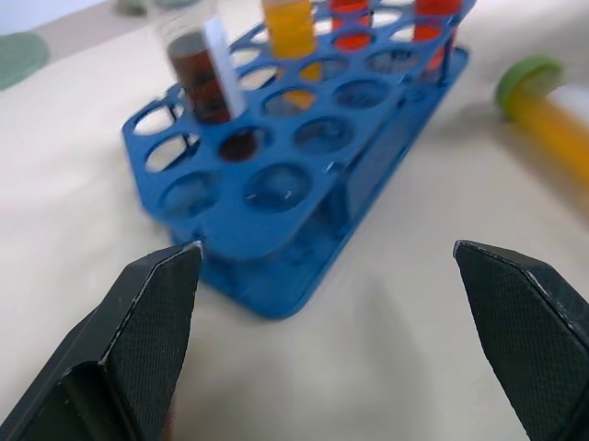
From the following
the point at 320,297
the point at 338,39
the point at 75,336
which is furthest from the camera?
the point at 338,39

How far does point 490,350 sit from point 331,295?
7.8 cm

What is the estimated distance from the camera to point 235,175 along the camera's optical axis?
15.0cm

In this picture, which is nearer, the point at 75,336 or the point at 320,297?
the point at 75,336

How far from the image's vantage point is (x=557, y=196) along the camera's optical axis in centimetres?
16.8

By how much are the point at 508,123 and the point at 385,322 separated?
145 mm

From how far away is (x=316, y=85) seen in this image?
18.8 cm

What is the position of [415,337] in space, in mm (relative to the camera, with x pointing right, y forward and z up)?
(46, 137, -44)

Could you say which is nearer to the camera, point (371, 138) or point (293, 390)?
point (293, 390)

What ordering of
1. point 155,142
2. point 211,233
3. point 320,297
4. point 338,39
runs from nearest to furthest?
point 211,233 → point 320,297 → point 155,142 → point 338,39

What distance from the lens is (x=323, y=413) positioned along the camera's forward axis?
126 millimetres

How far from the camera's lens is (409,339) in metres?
0.137

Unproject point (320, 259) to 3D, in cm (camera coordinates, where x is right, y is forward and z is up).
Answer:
(1.2, 16.5, -1.7)

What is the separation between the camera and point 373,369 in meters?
0.133

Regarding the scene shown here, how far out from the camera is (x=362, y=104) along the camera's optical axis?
0.180 meters

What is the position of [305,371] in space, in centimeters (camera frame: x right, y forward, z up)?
(0.4, 13.7, -5.7)

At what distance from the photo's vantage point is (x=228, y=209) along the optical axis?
0.447 feet

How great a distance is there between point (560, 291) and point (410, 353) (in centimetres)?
7.5

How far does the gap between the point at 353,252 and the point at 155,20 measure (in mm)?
128

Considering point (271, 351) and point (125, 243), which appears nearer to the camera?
point (271, 351)

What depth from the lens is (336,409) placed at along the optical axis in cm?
12.6

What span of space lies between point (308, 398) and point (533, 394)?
0.079m
